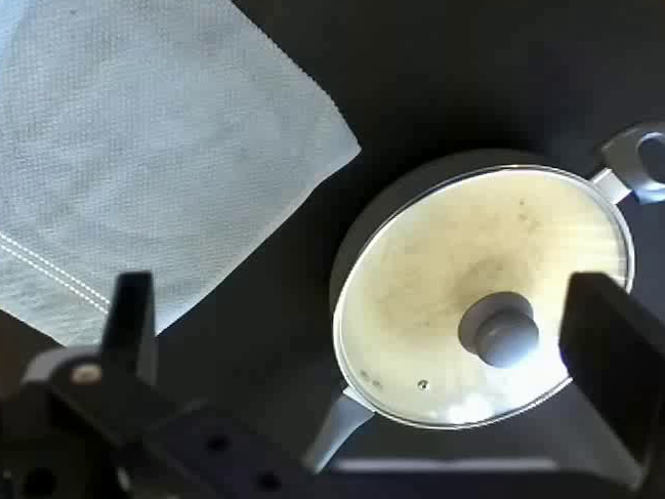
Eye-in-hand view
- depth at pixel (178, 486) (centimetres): 8.6
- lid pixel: (452, 260)
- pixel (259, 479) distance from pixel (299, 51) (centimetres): 55.8
